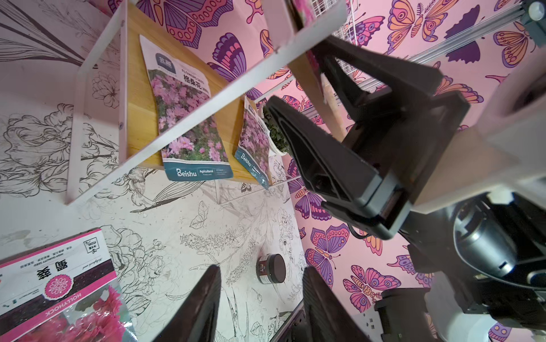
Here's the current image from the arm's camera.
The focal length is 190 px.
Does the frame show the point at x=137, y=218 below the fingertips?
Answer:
no
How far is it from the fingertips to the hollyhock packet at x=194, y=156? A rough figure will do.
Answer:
~180 millimeters
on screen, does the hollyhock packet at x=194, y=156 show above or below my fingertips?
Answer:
above
